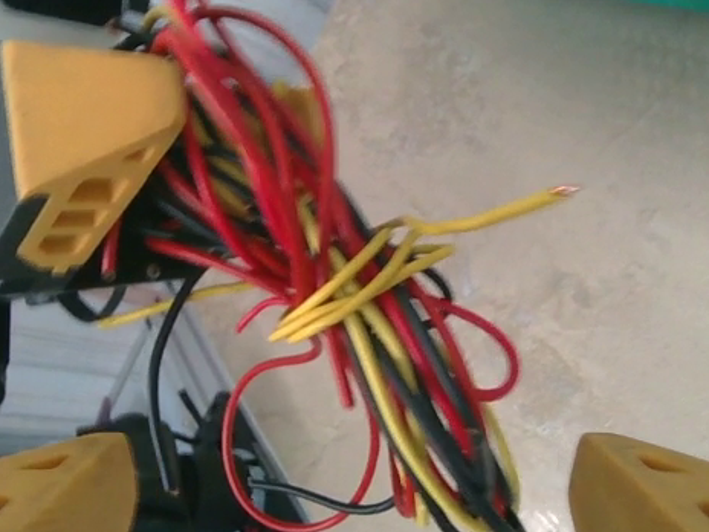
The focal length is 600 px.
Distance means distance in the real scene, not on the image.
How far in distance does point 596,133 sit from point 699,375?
0.149 m

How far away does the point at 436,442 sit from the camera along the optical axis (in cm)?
13.0

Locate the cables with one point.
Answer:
[367,326]

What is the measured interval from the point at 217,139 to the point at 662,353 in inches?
10.06

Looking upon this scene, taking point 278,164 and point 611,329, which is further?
point 611,329

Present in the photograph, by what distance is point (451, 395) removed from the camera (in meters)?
0.131

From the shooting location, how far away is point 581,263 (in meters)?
0.346

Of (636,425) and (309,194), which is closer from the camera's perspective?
(309,194)

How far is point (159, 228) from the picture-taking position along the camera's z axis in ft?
0.609

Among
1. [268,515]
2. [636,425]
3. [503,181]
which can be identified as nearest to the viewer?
[636,425]

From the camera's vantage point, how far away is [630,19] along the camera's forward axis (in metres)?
0.357

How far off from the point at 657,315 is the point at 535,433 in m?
0.093

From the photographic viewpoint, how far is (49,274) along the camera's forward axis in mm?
158

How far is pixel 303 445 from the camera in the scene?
0.487m

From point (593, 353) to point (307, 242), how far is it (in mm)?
242

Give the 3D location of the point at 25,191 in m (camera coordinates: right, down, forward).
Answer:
(-0.068, -0.015, 0.123)

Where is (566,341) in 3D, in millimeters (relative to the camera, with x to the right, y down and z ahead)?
(119, 42, 342)

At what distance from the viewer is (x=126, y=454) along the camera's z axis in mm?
94
